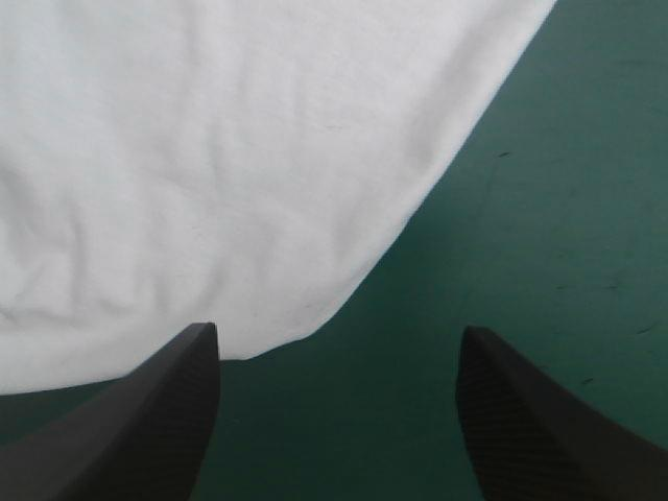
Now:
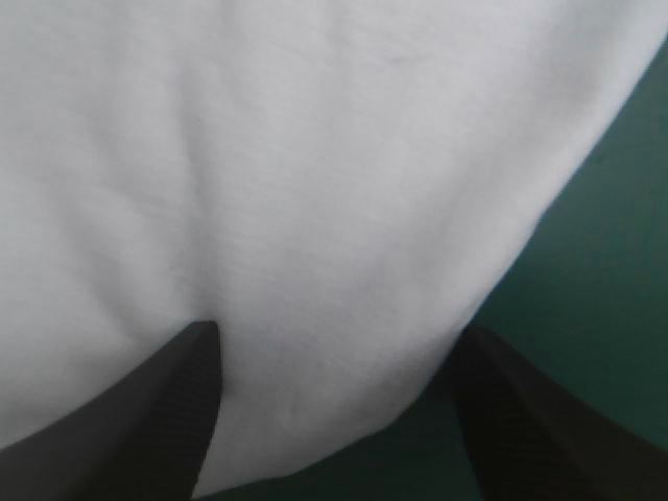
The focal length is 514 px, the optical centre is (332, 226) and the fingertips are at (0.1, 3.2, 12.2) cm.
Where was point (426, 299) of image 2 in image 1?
[337, 260]
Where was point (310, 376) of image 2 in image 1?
[266, 296]
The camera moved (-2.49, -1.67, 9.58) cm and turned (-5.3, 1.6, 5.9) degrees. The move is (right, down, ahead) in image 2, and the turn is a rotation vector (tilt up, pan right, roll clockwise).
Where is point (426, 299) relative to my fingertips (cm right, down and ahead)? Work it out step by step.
Same point in image 1: (337, 260)
Lens distortion: small
Without the rotation = (337, 260) rotated by (5.3, -1.6, -5.9) degrees = (324, 213)
Disparity in x = 324 - 426 = -102 px
Pixels from centre = 324 - 332 = -8 px
Depth = (focal length * move right - pixels from centre * move ahead) / disparity = (514 * (-2.49) - (-8) * 9.58) / (-102) = (-1279.86 - (-76.64)) / (-102) = -1203.22 / (-102) = 11.8 cm
Right of the camera = (x - centre x) * depth / focal length = (426 - 332) * 11.8 / 514 = 2.2 cm
Down from the camera = (y - centre y) * depth / focal length = (299 - 226) * 11.8 / 514 = 1.7 cm
From the fingertips = (right, down, depth) - fingertips = (2.2, 1.7, 11.8) - (0.1, 3.2, 12.2) = (2.1, -1.5, -0.4) cm
Between the fingers? maybe
